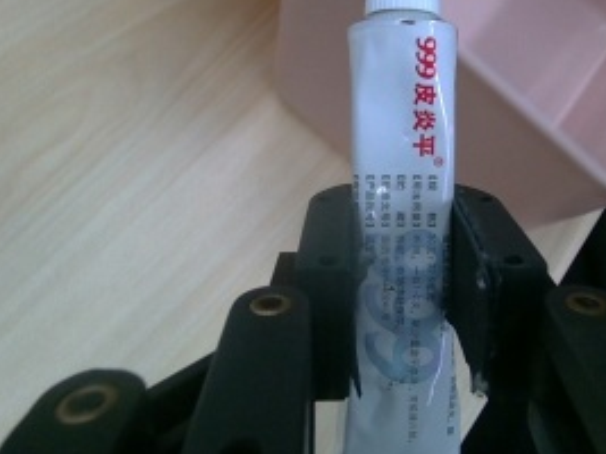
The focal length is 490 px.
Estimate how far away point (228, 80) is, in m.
0.26
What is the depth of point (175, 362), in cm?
22.0
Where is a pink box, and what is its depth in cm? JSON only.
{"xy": [600, 48], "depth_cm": 32.9}
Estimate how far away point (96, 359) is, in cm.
21.2
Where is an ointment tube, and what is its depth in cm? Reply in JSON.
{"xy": [400, 166], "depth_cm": 9.6}
